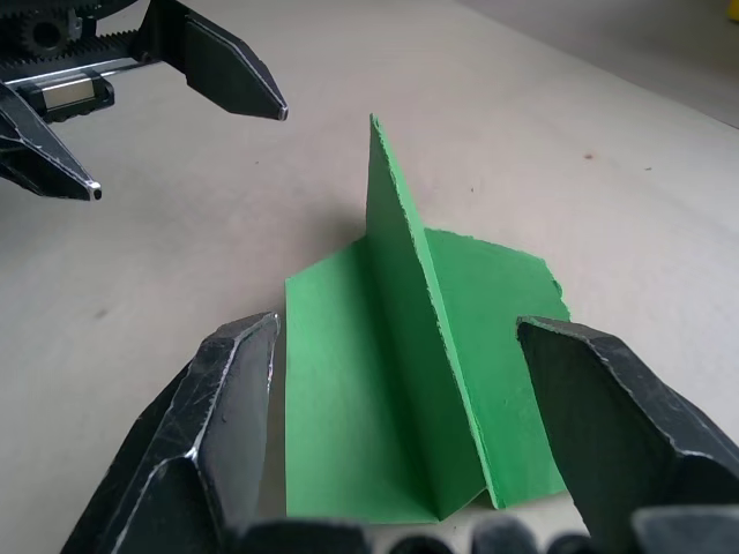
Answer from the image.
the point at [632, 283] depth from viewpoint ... 158 millimetres
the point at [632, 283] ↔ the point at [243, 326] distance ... 137 millimetres
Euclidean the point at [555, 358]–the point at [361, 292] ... 100 millimetres
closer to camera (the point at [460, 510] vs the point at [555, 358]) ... The point at [555, 358]
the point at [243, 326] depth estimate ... 88 millimetres
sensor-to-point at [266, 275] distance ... 188 millimetres
